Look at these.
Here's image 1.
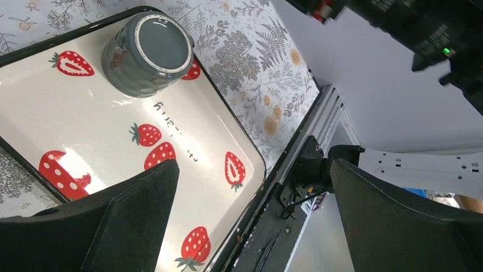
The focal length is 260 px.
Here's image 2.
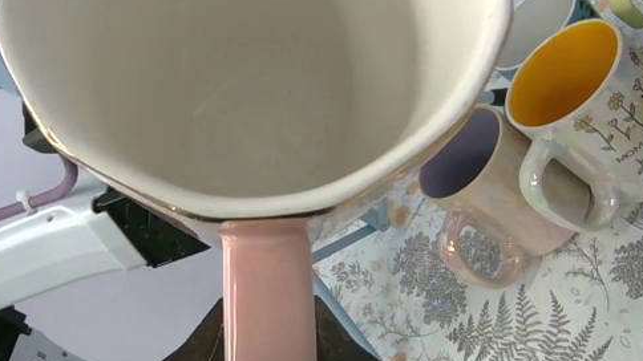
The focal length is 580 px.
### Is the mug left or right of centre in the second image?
right

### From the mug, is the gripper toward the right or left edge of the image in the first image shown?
right

